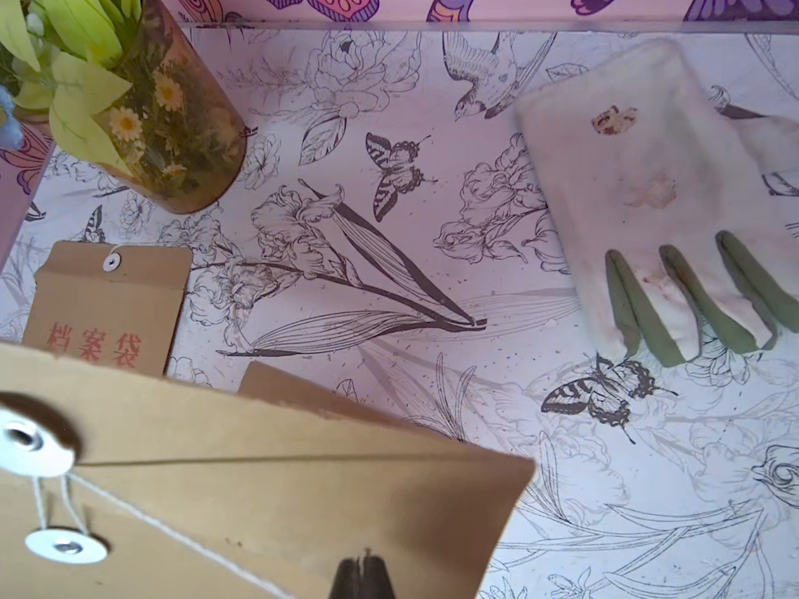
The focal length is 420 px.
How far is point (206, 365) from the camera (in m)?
0.444
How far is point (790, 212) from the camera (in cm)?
30.8
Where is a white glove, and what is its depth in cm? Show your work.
Position in the image: (676, 207)
Edge pixels: (634, 46), (737, 353)
Apparent span = sqrt((737 - 634)^2 + (353 - 46)^2) = 324 px
Real span ≈ 25.6 cm
Depth = focal length * real span / apparent span = 420 * 25.6 / 324 = 33.2 cm
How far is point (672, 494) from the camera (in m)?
0.297
